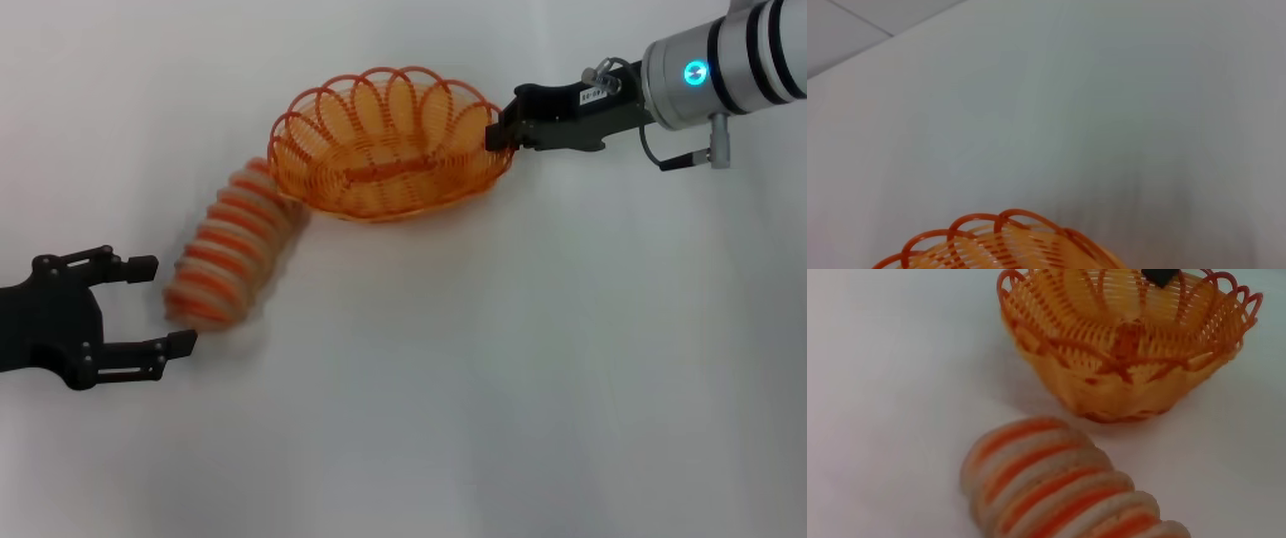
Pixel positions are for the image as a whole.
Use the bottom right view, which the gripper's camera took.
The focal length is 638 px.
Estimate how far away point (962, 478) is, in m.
0.285
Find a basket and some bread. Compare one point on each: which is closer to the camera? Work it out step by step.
Basket: pixel (1120, 382), depth ≈ 29.5 cm
Bread: pixel (1064, 497), depth ≈ 24.7 cm
Compare the depths: 24.7 < 29.5
Closer: bread
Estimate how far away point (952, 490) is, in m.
0.284
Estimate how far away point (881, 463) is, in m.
0.294
